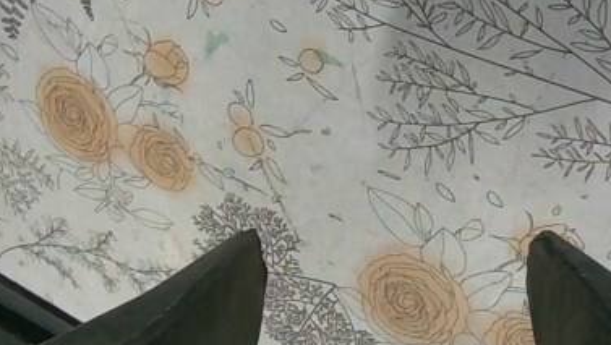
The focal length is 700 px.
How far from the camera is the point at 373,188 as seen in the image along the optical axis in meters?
0.225

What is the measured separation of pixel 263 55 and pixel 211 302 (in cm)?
12.8

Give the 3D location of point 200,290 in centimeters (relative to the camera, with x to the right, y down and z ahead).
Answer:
(-1.5, 1.8, 10.8)

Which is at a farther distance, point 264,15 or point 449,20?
point 264,15

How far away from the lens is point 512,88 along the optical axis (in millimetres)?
186

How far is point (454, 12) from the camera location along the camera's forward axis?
185mm

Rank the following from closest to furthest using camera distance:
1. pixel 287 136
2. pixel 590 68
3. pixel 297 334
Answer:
pixel 590 68 < pixel 287 136 < pixel 297 334

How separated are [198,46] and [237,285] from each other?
127 mm

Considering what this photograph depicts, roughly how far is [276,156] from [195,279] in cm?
12.9

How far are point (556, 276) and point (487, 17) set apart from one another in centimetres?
8.9

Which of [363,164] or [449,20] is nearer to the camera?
[449,20]

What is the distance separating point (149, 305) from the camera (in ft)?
0.344

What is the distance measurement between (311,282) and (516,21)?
12.5 cm

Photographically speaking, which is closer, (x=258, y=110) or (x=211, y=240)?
(x=258, y=110)

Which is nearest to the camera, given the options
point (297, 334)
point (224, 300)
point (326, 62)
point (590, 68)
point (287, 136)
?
point (224, 300)

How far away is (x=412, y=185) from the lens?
0.217m

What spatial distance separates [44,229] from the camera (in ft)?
1.078

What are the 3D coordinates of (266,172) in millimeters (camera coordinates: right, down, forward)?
(-13, 0, 246)

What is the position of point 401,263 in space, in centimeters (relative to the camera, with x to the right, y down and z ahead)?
(3.2, 3.0, 23.3)

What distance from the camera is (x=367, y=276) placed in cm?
24.4

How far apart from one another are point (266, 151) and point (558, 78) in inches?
4.07

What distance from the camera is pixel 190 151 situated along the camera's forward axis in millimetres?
260

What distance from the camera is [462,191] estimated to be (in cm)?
20.9
